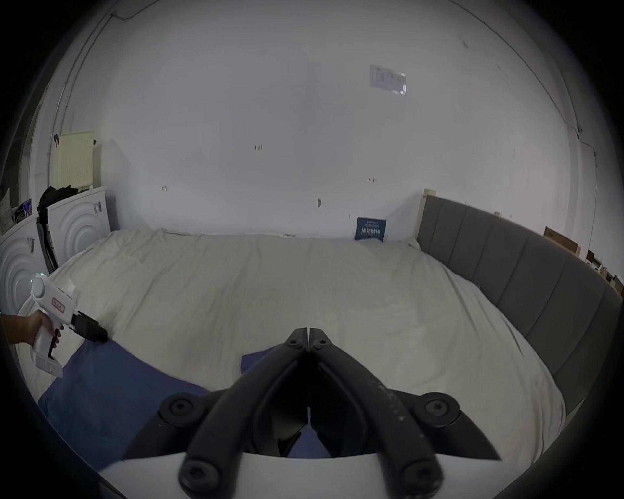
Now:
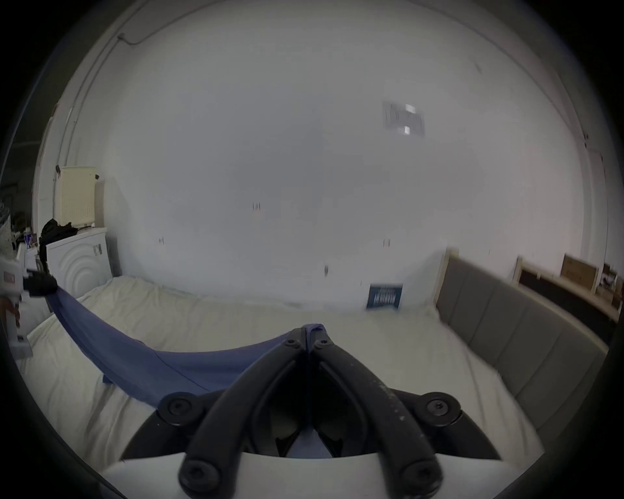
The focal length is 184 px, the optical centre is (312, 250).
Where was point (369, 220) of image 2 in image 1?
[356, 160]
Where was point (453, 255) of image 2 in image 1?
[430, 195]
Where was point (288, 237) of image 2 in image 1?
[286, 174]
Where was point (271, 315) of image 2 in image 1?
[271, 240]
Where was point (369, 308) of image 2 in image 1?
[357, 238]
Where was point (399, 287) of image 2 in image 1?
[383, 222]
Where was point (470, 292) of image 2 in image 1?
[445, 220]
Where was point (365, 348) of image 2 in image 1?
[356, 259]
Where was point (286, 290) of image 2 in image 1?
[283, 222]
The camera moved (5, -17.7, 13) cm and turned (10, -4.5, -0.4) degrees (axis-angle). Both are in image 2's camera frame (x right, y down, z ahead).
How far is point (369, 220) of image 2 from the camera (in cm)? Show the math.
Match in image 1: (356, 160)
Lens distortion: too large to triangulate
Depth by eye: about 80.1 cm
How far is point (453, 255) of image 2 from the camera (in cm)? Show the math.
Match in image 1: (430, 195)
Lens distortion: too large to triangulate
Depth by eye: about 70.3 cm
